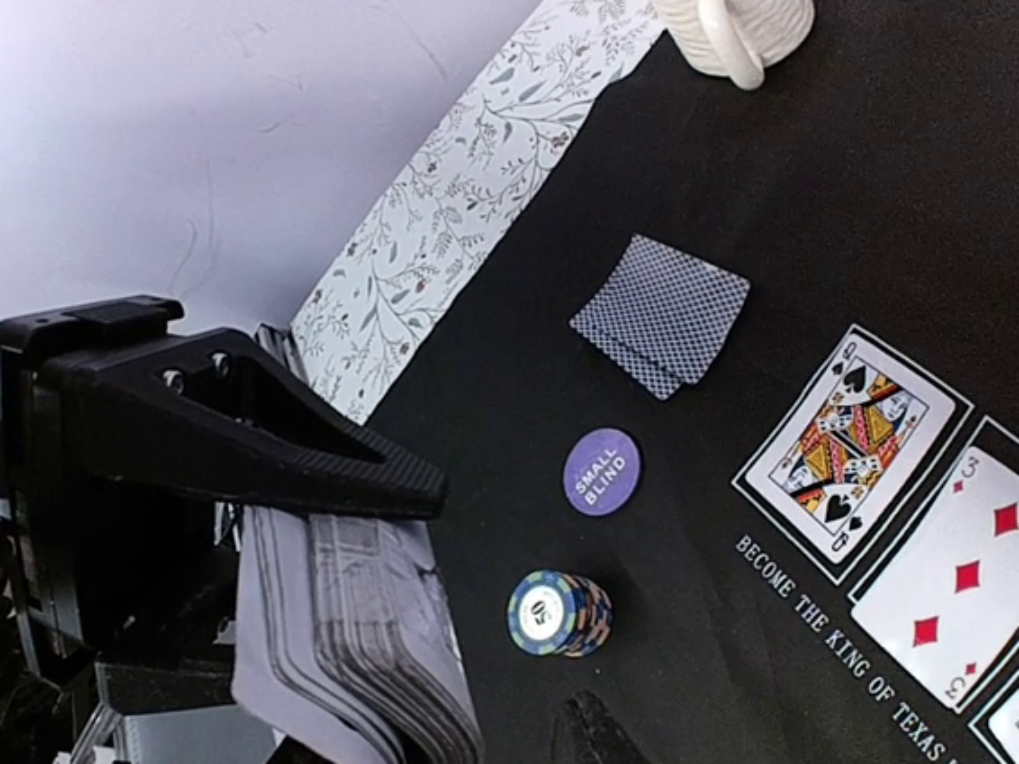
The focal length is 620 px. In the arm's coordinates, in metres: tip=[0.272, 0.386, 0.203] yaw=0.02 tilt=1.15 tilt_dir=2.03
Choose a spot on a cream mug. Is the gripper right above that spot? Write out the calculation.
Cream mug: pixel (737, 26)
Spot straight below the gripper: (454, 720)
Offset right in the image: about 0.107 m
Offset up in the image: about 0.326 m
Image right, in the arm's axes = (cos(yaw), sin(yaw)) = (cos(0.02), sin(0.02)) = (1.000, 0.020)
Image up, in the arm's axes = (-sin(yaw), cos(yaw)) = (-0.020, 1.000)
Move = offset right * image right + offset up * image up = 0.107 * (1.000, 0.020) + 0.326 * (-0.020, 1.000) = (0.100, 0.328) m
Goal = tip + move = (0.272, 0.386) + (0.100, 0.328) = (0.372, 0.714) m
Length of the move = sqrt(0.100^2 + 0.328^2) = 0.343 m
Lined up (within 0.02 m)? 0.343 >= 0.02, so no
